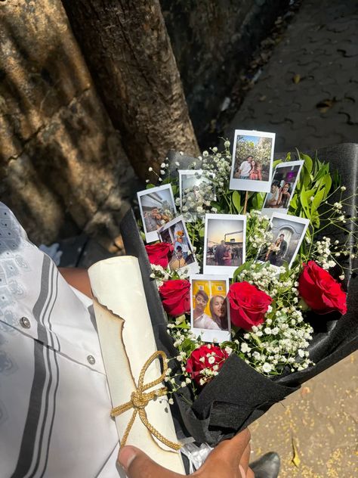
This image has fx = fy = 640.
<question>How long would the gold rope ribbon be if I held it up to a ruler?
Options: 8 in | 14 in | 4 in</question>
<answer>4 in</answer>
<question>Tell me if the rolled parchment is wider than 1.2 in.
Options: No | Yes</question>
<answer>Yes</answer>
